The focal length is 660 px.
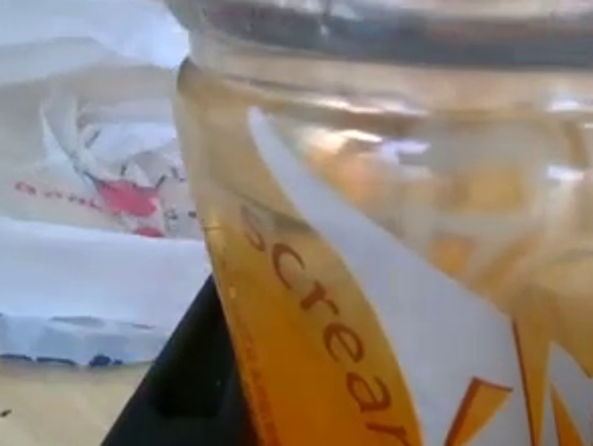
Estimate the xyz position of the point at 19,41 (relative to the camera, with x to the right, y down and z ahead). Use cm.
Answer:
(-17.3, -11.5, 45.6)

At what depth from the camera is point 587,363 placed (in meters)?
0.066

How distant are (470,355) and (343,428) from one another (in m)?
0.018

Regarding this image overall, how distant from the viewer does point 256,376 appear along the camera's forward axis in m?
0.079

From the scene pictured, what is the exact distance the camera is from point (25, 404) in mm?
297

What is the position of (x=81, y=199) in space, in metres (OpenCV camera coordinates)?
(-0.127, -0.014, 0.425)

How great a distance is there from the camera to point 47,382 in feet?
1.010

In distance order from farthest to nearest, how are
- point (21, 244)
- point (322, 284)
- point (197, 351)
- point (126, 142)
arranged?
1. point (126, 142)
2. point (21, 244)
3. point (197, 351)
4. point (322, 284)

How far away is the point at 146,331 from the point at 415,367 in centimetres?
26.7

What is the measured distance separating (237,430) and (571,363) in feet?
0.128

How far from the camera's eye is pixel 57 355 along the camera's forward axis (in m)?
0.310

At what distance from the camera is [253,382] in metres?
0.080

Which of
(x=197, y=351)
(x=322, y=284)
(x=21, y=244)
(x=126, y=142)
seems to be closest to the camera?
(x=322, y=284)

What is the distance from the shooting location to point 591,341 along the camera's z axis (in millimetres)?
65

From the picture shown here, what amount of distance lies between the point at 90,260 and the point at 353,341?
0.840 ft

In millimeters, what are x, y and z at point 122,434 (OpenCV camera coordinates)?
(-20, 24, 79)

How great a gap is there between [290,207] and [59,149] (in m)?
0.424

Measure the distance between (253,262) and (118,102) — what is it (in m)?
0.452

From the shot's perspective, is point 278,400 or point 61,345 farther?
point 61,345

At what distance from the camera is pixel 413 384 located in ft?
0.223

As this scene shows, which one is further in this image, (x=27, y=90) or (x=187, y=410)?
(x=27, y=90)

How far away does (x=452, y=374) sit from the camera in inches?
2.61
